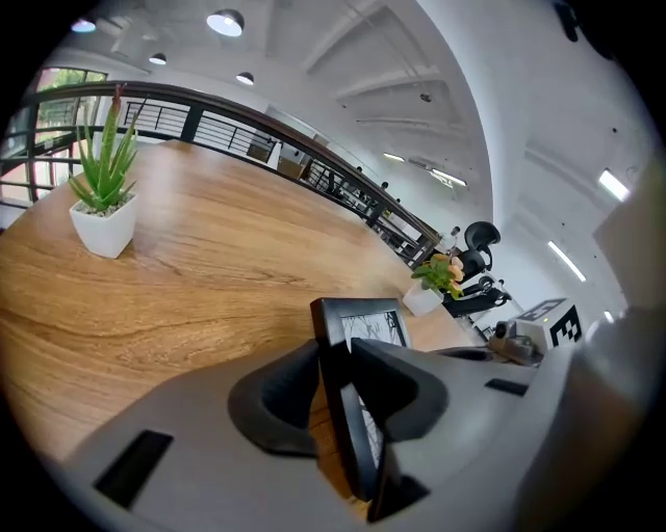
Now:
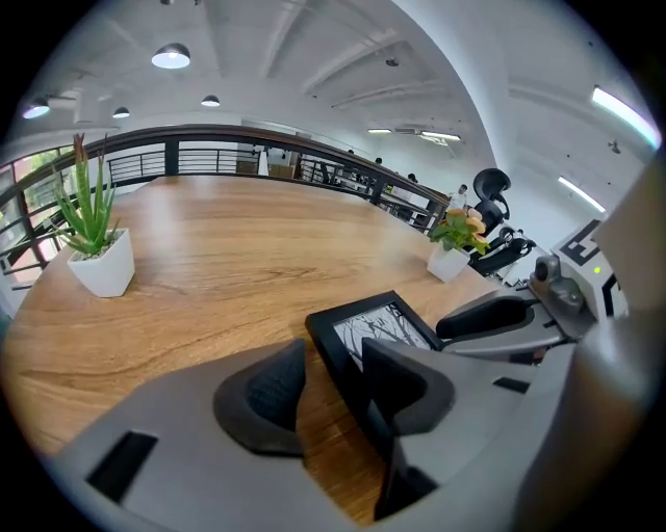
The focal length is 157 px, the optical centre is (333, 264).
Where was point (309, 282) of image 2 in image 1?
[296, 290]
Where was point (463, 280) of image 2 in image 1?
[433, 318]
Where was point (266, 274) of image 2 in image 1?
[259, 274]
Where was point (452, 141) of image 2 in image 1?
[457, 185]
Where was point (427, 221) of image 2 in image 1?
[414, 253]
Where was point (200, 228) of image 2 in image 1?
[203, 209]
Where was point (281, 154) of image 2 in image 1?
[295, 151]
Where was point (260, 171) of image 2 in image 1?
[270, 162]
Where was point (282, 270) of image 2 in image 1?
[273, 273]
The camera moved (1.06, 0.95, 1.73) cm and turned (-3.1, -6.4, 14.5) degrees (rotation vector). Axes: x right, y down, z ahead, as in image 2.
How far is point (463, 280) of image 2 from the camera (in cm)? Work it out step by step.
In image 1: (433, 318)
Lens distortion: too large to triangulate
Depth ≈ 32.4 cm
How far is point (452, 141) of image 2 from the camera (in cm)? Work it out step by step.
In image 1: (457, 185)
Lens distortion: too large to triangulate
Depth ≈ 322.6 cm
